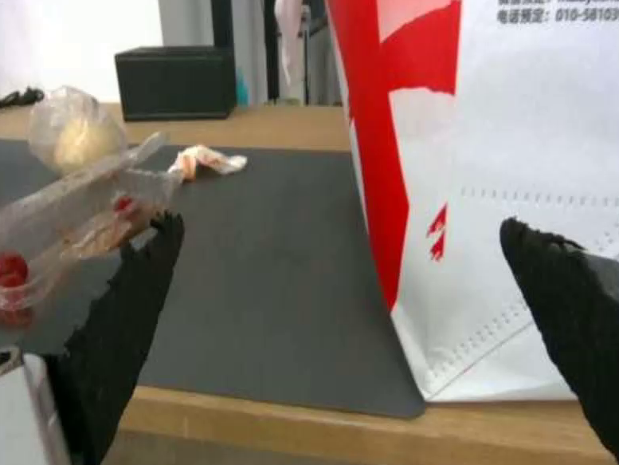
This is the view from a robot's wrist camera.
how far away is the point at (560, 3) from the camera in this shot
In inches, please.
~6.6 inches
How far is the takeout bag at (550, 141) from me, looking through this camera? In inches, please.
~7.2 inches
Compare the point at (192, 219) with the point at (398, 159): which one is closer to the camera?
the point at (398, 159)
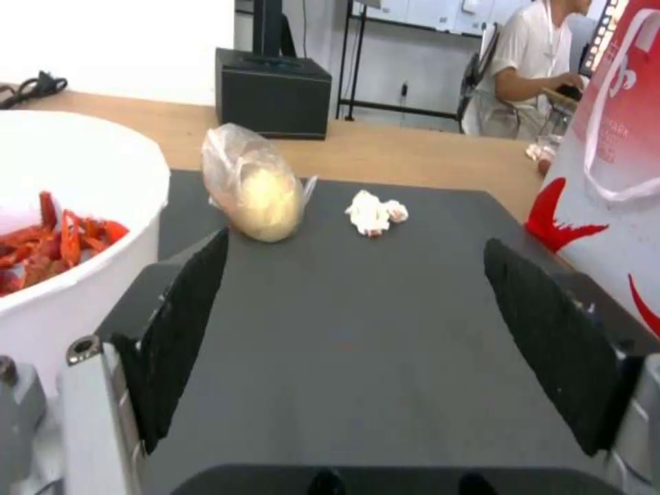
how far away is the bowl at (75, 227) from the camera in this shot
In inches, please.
~12.1 inches
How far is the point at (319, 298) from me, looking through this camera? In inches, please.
~13.2 inches
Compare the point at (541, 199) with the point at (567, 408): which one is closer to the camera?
the point at (567, 408)
